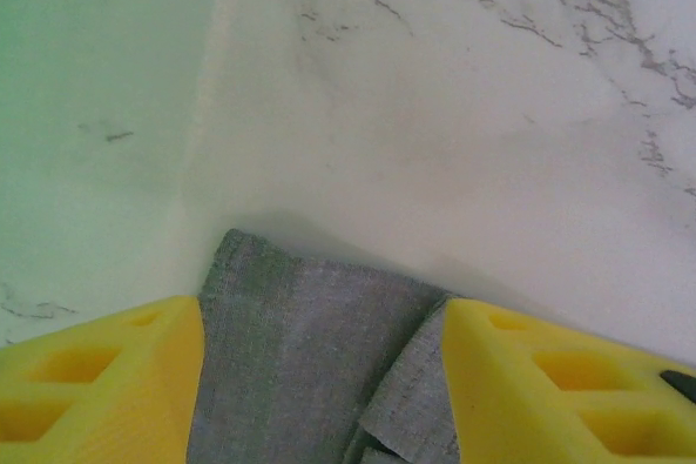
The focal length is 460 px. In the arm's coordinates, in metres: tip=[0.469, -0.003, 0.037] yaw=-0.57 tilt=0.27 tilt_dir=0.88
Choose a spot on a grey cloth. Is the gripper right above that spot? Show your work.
Grey cloth: pixel (305, 334)
Where the gripper would land: (321, 278)
Error right in the image ≈ -0.004 m
Error up in the image ≈ -0.016 m
Image right, in the arm's axes = (cos(yaw), sin(yaw)) = (cos(-0.57), sin(-0.57)) = (0.842, -0.540)
Image up, in the arm's axes = (-sin(yaw), cos(yaw)) = (0.540, 0.842)
Move = error right × image right + error up × image up = -0.004 × (0.842, -0.540) + (-0.016) × (0.540, 0.842) = (-0.012, -0.011) m
New position = tip + move = (0.469, -0.003) + (-0.012, -0.011) = (0.457, -0.014) m
Distance to move = √((-0.012)² + (-0.011)²) = 0.016 m
Lined up (within 0.02 m)? 0.016 < 0.02, so yes
